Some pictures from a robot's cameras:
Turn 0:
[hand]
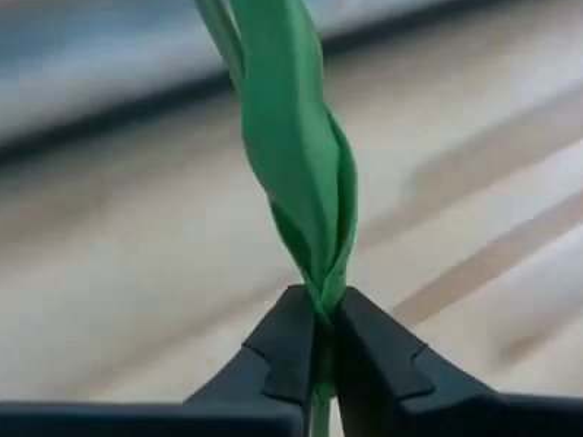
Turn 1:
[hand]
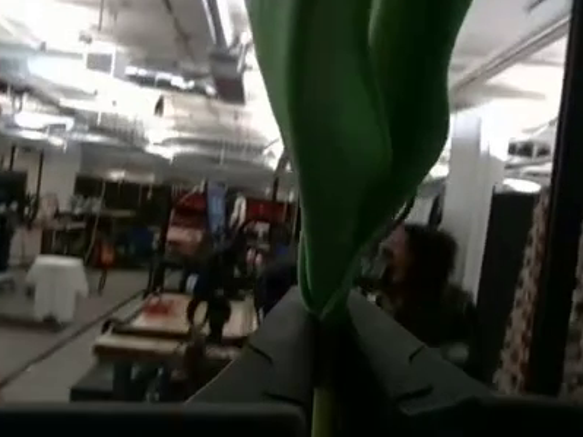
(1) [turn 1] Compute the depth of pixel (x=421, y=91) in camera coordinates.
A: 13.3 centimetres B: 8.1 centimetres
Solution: B: 8.1 centimetres
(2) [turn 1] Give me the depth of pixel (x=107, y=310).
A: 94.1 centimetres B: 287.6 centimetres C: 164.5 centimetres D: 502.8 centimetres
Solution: D: 502.8 centimetres
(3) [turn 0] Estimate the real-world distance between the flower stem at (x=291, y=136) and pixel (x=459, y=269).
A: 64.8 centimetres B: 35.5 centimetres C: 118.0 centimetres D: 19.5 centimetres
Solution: D: 19.5 centimetres
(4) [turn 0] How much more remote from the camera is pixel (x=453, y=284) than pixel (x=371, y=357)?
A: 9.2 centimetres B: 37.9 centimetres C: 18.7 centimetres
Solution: C: 18.7 centimetres
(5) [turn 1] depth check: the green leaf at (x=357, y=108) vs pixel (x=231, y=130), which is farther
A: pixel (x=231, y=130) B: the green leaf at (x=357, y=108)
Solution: A: pixel (x=231, y=130)
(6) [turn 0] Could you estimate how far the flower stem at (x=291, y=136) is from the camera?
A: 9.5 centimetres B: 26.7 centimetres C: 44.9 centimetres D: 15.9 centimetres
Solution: A: 9.5 centimetres
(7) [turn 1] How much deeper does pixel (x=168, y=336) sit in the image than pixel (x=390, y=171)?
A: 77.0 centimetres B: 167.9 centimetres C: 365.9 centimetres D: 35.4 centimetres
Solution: B: 167.9 centimetres
